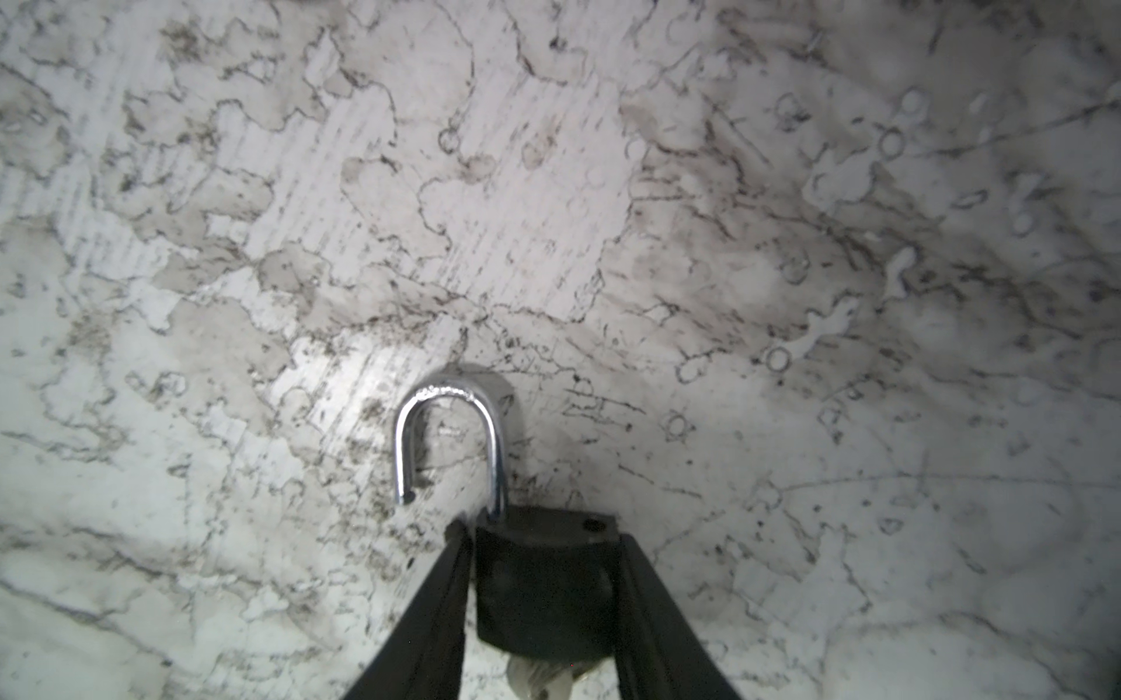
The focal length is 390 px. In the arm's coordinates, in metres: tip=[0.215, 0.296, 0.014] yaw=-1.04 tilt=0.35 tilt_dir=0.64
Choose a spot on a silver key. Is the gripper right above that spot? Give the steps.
Silver key: pixel (540, 675)
Where the gripper would land: (540, 559)
Offset right in the image ~ 0.000 m
Offset up in the image ~ -0.024 m
Image right, in the arm's axes = (cos(yaw), sin(yaw)) = (cos(-1.04), sin(-1.04)) = (0.506, -0.862)
Image up, in the arm's axes = (-sin(yaw), cos(yaw)) = (0.862, 0.506)
Move = offset right * image right + offset up * image up = 0.000 * (0.506, -0.862) + (-0.024) * (0.862, 0.506) = (-0.021, -0.012) m
Goal = tip + move = (0.215, 0.296) + (-0.021, -0.012) = (0.194, 0.284) m
Distance to move = sqrt((-0.021)**2 + (-0.012)**2) = 0.024 m
Lined up (within 0.02 m)? 0.024 >= 0.02, so no
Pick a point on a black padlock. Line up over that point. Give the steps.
Black padlock: pixel (546, 581)
Where the gripper would land: (540, 559)
Offset right in the image ~ 0.002 m
Offset up in the image ~ 0.003 m
Image right, in the arm's axes = (cos(yaw), sin(yaw)) = (cos(-1.04), sin(-1.04)) = (0.506, -0.862)
Image up, in the arm's axes = (-sin(yaw), cos(yaw)) = (0.862, 0.506)
Move = offset right * image right + offset up * image up = 0.002 * (0.506, -0.862) + 0.003 * (0.862, 0.506) = (0.004, 0.000) m
Goal = tip + move = (0.215, 0.296) + (0.004, 0.000) = (0.219, 0.296) m
Distance to move = sqrt(0.004**2 + 0.000**2) = 0.004 m
Already lined up (within 0.02 m)? 0.004 < 0.02, so yes
